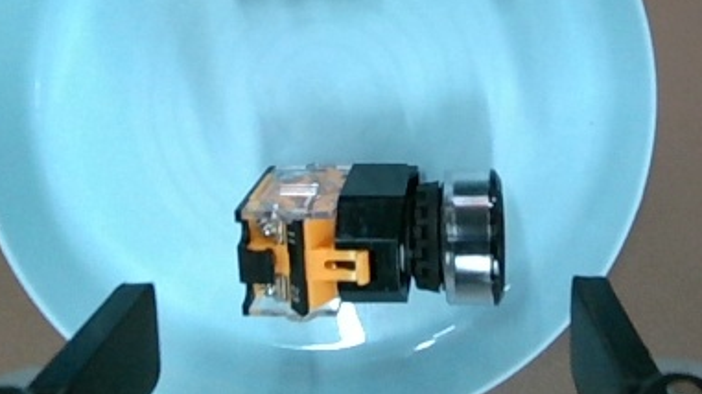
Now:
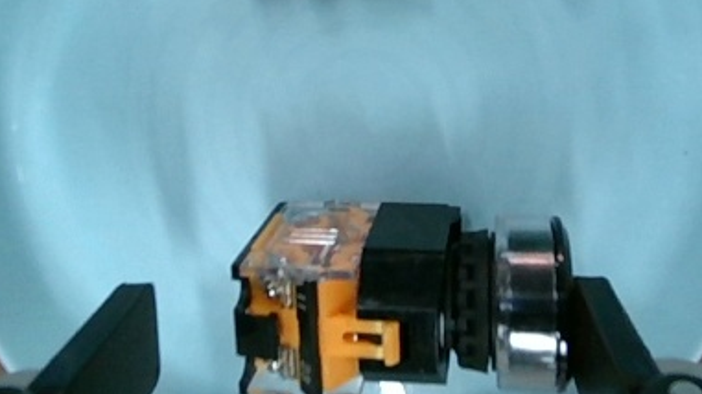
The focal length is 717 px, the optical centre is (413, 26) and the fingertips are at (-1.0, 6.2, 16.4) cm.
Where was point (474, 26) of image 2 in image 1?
[417, 21]
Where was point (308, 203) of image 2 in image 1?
[293, 166]
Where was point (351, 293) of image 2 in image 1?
[330, 229]
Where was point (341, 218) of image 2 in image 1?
[321, 176]
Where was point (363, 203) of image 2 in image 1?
[338, 165]
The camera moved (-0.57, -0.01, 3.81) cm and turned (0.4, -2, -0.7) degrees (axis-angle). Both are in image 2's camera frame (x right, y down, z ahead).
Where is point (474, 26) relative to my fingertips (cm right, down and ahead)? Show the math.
Match in image 1: (417, 21)
Lens distortion: small
Corrected for the turn = (417, 21) rotated by (-0.4, 2, 0.7) degrees = (442, 26)
Disparity in x = 442 - 474 = -32 px
Pixels from centre = 442 - 413 = 29 px
Depth = (focal length * move right - pixels from centre * move ahead) / disparity = (717 * (-0.57) - 29 * 3.81) / (-32) = (-408.69 - 110.49) / (-32) = -519.18 / (-32) = 16.2 cm
Right of the camera = (x - centre x) * depth / focal length = (474 - 413) * 16.2 / 717 = 1.4 cm
Down from the camera = (y - centre y) * depth / focal length = (26 - 26) * 16.2 / 717 = 0.0 cm
From the fingertips = (right, down, depth) - fingertips = (1.4, 0.0, 16.2) - (-1.0, 6.2, 16.4) = (2.4, -6.2, -0.2) cm
Is that point where the fingertips would close? no
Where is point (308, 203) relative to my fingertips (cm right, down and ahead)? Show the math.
Match in image 1: (293, 166)
Lens distortion: small
Corrected for the turn = (293, 166) rotated by (-0.4, 2, 0.7) degrees = (317, 169)
Disparity in y = 169 - 203 = -34 px
Pixels from centre = 169 - 26 = 143 px
Depth = (focal length * move down - pixels from centre * move ahead) / disparity = (717 * (-0.01) - 143 * 3.81) / (-34) = (-7.17 - 544.83) / (-34) = -552 / (-34) = 16.2 cm
Right of the camera = (x - centre x) * depth / focal length = (308 - 413) * 16.2 / 717 = -2.4 cm
Down from the camera = (y - centre y) * depth / focal length = (203 - 26) * 16.2 / 717 = 4.0 cm
From the fingertips = (right, down, depth) - fingertips = (-2.4, 4.0, 16.2) - (-1.0, 6.2, 16.4) = (-1.4, -2.2, -0.2) cm
Is that point where the fingertips would close? no
